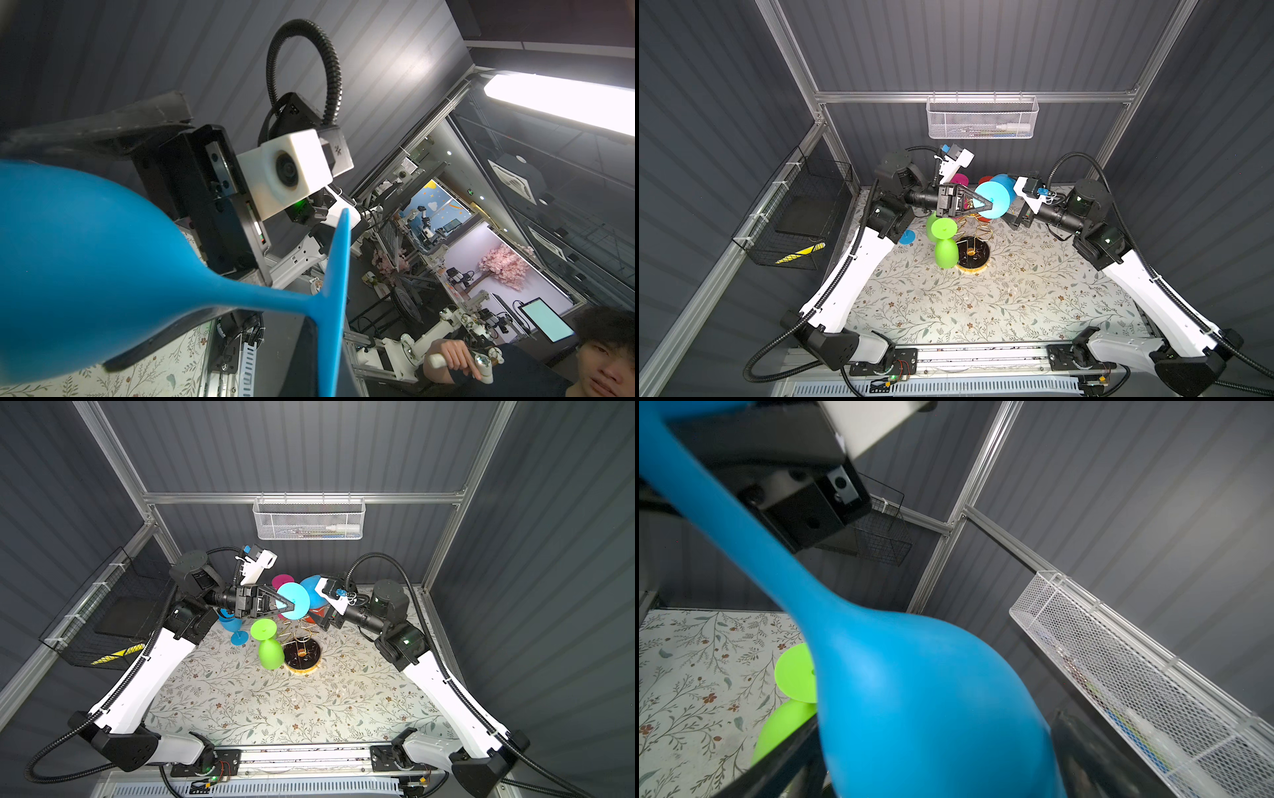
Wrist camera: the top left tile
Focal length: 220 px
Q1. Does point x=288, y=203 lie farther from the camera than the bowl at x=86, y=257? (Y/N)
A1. Y.

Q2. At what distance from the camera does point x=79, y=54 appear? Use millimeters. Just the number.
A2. 488

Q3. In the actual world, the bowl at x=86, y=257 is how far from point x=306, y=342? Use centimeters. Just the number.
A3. 7.5

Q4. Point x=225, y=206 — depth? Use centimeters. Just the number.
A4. 15.7

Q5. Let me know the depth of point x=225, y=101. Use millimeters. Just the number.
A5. 588

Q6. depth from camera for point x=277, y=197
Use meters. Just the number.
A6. 0.141

